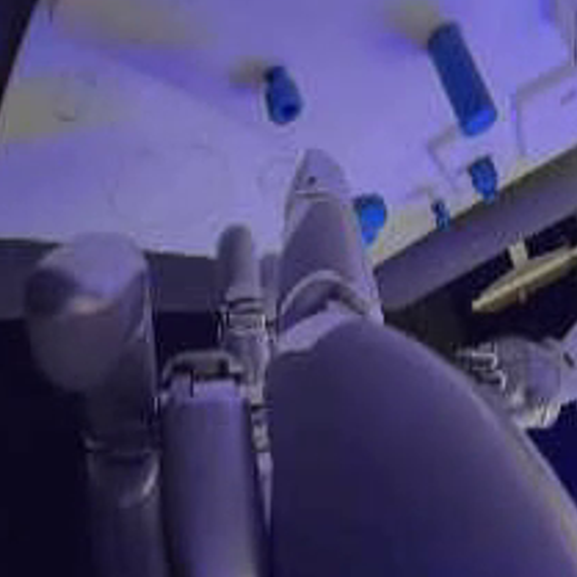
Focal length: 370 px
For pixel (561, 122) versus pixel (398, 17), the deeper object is pixel (561, 122).
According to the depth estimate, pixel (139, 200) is 0.200 m from the camera.
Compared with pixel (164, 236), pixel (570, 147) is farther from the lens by 0.062 m.
